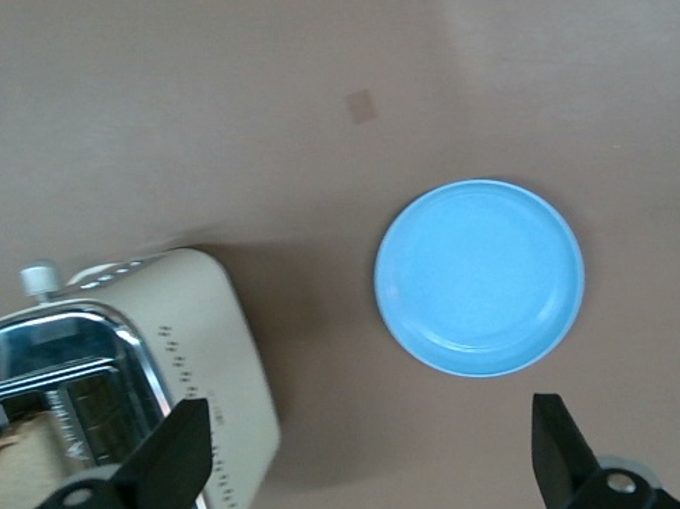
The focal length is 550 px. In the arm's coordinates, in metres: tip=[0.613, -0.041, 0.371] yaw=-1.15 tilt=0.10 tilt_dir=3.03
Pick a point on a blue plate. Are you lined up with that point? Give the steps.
Blue plate: at (478, 272)
Where the gripper would land: (417, 202)
Gap right in the image ≈ 0.059 m
Gap up in the image ≈ -0.074 m
Image right, in the arm's axes = (cos(yaw), sin(yaw)) = (cos(-1.15), sin(-1.15)) = (0.408, -0.913)
Image up, in the arm's axes = (-sin(yaw), cos(yaw)) = (0.913, 0.408)
Move = gap right * image right + gap up * image up = 0.059 * (0.408, -0.913) + (-0.074) * (0.913, 0.408) = (-0.043, -0.084) m
New position = tip + move = (0.613, -0.041) + (-0.043, -0.084) = (0.570, -0.125) m
Distance to move = sqrt((-0.043)^2 + (-0.084)^2) = 0.094 m
Lined up (within 0.02 m)? 0.094 >= 0.02, so no
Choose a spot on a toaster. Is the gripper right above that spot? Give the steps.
Toaster: at (142, 335)
Where the gripper would land: (417, 202)
Gap right in the image ≈ -0.194 m
Gap up in the image ≈ -0.069 m
Image right, in the arm's axes = (cos(yaw), sin(yaw)) = (cos(-1.15), sin(-1.15)) = (0.408, -0.913)
Image up, in the arm's axes = (-sin(yaw), cos(yaw)) = (0.913, 0.408)
Move = gap right * image right + gap up * image up = -0.194 * (0.408, -0.913) + (-0.069) * (0.913, 0.408) = (-0.142, 0.149) m
New position = tip + move = (0.613, -0.041) + (-0.142, 0.149) = (0.471, 0.108) m
Distance to move = sqrt((-0.142)^2 + 0.149^2) = 0.206 m
Lined up (within 0.02 m)? 0.206 >= 0.02, so no
